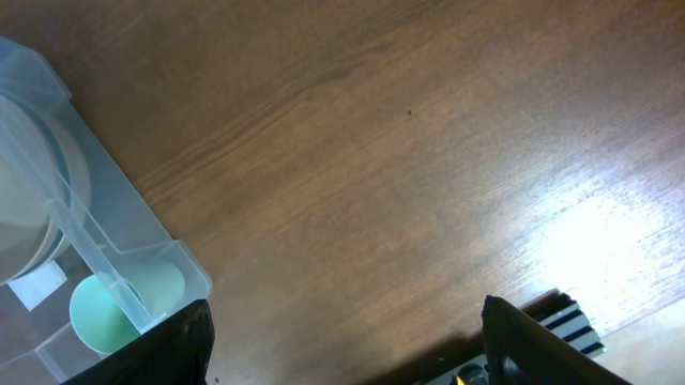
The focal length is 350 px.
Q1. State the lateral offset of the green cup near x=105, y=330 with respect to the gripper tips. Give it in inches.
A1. 9.2 in to the left.

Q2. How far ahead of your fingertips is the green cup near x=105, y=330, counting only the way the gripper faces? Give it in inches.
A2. 7.0 in.

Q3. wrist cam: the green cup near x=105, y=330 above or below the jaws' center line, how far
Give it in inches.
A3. 7.7 in down.

